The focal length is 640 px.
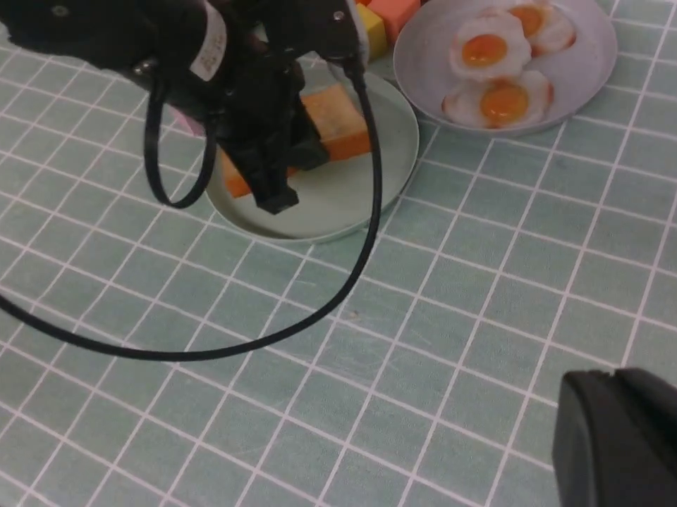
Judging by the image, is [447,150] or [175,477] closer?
[175,477]

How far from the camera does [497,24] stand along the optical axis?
57.3cm

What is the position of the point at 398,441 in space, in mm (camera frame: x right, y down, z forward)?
(40, 124, 417)

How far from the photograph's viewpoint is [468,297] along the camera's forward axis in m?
0.459

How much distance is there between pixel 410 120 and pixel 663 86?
206 mm

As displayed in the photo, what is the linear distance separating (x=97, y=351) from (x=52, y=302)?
0.231 ft

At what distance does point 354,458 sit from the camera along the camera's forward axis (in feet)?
1.368

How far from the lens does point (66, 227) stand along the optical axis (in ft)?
1.883

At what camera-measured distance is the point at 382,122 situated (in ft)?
1.825

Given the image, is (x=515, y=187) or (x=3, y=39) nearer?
(x=515, y=187)

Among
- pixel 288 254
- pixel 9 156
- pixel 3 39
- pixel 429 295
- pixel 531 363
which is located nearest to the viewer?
pixel 531 363

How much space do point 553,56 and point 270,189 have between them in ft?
0.967

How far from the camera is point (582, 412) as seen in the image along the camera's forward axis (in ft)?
0.310

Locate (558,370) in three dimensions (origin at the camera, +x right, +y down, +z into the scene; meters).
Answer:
(0.145, 0.077, 0.419)

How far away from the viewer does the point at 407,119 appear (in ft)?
1.763

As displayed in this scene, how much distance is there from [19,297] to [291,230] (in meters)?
0.238

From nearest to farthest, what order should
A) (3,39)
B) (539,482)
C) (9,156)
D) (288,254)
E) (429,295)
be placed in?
1. (539,482)
2. (429,295)
3. (288,254)
4. (9,156)
5. (3,39)

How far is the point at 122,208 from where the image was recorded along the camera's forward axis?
572 mm

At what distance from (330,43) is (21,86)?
447 millimetres

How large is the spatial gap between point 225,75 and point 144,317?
22.2 centimetres

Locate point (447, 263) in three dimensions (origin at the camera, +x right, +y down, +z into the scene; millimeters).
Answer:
(82, 7, 477)

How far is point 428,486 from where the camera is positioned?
399 millimetres
